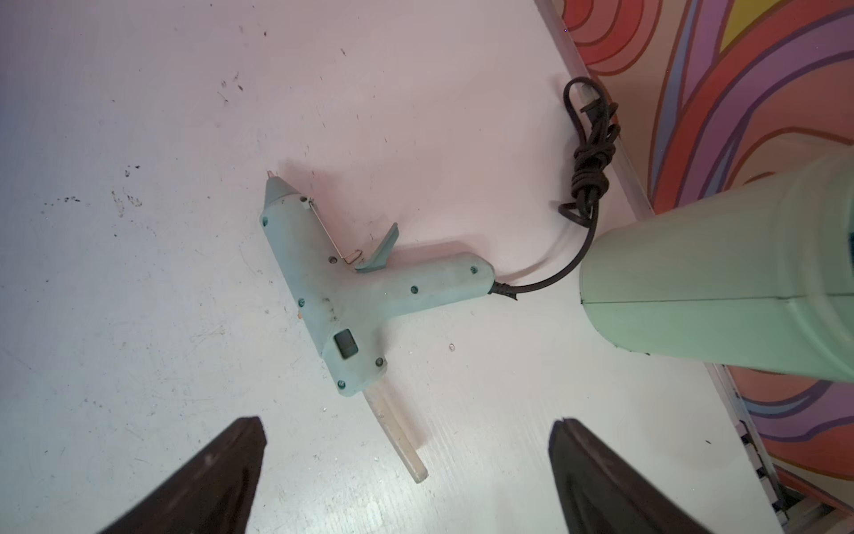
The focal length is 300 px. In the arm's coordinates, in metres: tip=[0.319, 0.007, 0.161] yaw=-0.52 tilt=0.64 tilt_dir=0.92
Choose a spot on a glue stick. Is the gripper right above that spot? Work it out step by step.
Glue stick: pixel (401, 444)
Where the gripper would land: (395, 366)
Gap right in the picture ≈ 0.004 m
Gap up in the picture ≈ -0.049 m
Picture right, in the arm's axes = (cos(yaw), sin(yaw)) = (cos(-0.52), sin(-0.52)) = (0.868, -0.497)
Picture up, in the arm's axes = (-sin(yaw), cos(yaw)) = (0.497, 0.868)
Move = gap right * picture right + gap up * picture up = 0.004 * (0.868, -0.497) + (-0.049) * (0.497, 0.868) = (-0.021, -0.045) m
New position = tip + move = (0.319, 0.007) + (-0.021, -0.045) = (0.298, -0.038) m
Length of the move = sqrt((-0.021)^2 + (-0.045)^2) = 0.050 m
Lined up (within 0.02 m)? 0.050 >= 0.02, so no
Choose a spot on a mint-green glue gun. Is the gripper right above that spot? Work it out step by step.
Mint-green glue gun: pixel (352, 287)
Where the gripper would land: (395, 366)
Gap right in the picture ≈ -0.034 m
Gap up in the picture ≈ 0.058 m
Picture right, in the arm's axes = (cos(yaw), sin(yaw)) = (cos(-0.52), sin(-0.52)) = (0.868, -0.497)
Picture up, in the arm's axes = (-sin(yaw), cos(yaw)) = (0.497, 0.868)
Move = gap right * picture right + gap up * picture up = -0.034 * (0.868, -0.497) + 0.058 * (0.497, 0.868) = (-0.001, 0.067) m
New position = tip + move = (0.319, 0.007) + (-0.001, 0.067) = (0.318, 0.074) m
Length of the move = sqrt((-0.001)^2 + 0.067^2) = 0.067 m
Lined up (within 0.02 m)? 0.067 >= 0.02, so no
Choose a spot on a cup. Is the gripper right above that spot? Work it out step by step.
Cup: pixel (716, 287)
Where the gripper would land: (395, 366)
Gap right in the picture ≈ 0.162 m
Gap up in the picture ≈ 0.051 m
Picture right, in the arm's axes = (cos(yaw), sin(yaw)) = (cos(-0.52), sin(-0.52)) = (0.868, -0.497)
Picture up, in the arm's axes = (-sin(yaw), cos(yaw)) = (0.497, 0.868)
Move = gap right * picture right + gap up * picture up = 0.162 * (0.868, -0.497) + 0.051 * (0.497, 0.868) = (0.166, -0.036) m
New position = tip + move = (0.319, 0.007) + (0.166, -0.036) = (0.485, -0.029) m
Length of the move = sqrt(0.166^2 + (-0.036)^2) = 0.170 m
Lined up (within 0.02 m)? 0.170 >= 0.02, so no
